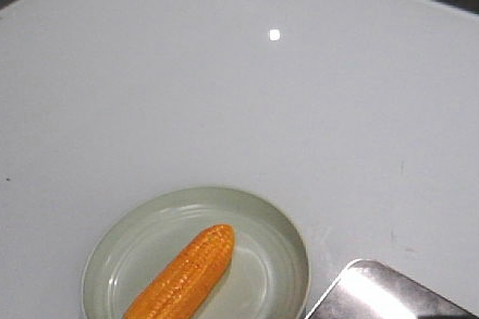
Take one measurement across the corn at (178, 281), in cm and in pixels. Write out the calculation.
Real size: about 4.4 cm
Opposite edges: (162, 270), (204, 301)
Size in pixels = sqrt((204 - 162)^2 + (301 - 270)^2) = 52 px
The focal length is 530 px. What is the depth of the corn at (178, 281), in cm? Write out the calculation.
Depth = focal length * real size / size in pixels = 530 * 4.4 / 52 = 44.8 cm
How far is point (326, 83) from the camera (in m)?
0.67
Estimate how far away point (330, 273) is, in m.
0.49
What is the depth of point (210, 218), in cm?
52.0
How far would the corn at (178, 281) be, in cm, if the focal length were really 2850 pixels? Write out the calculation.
Depth = focal length * real size / size in pixels = 2850 * 4.4 / 52 = 241.2 cm
